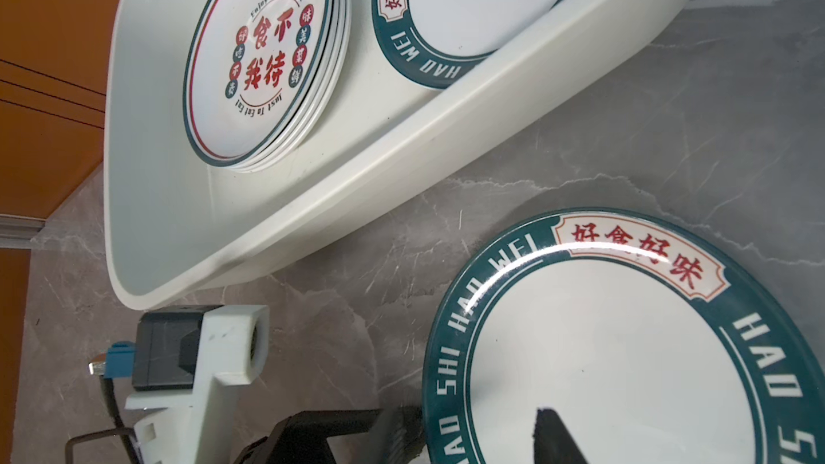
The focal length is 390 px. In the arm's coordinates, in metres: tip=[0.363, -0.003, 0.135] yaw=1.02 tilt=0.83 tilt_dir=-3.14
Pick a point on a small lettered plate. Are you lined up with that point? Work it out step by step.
Small lettered plate: at (599, 318)
Spot straight below the gripper: (581, 359)
Gap right in the image ≈ 0.011 m
Gap up in the image ≈ 0.020 m
Image right, in the arm's axes = (cos(yaw), sin(yaw)) = (cos(1.02), sin(1.02)) = (0.523, 0.852)
Image up, in the arm's axes = (-sin(yaw), cos(yaw)) = (-0.852, 0.523)
Move = gap right * image right + gap up * image up = 0.011 * (0.523, 0.852) + 0.020 * (-0.852, 0.523) = (-0.011, 0.020) m
Target = tip + move = (0.363, -0.003) + (-0.011, 0.020) = (0.352, 0.017) m
Length of the move = sqrt((-0.011)^2 + 0.020^2) = 0.023 m
Lined up (within 0.02 m)? 0.023 >= 0.02, so no
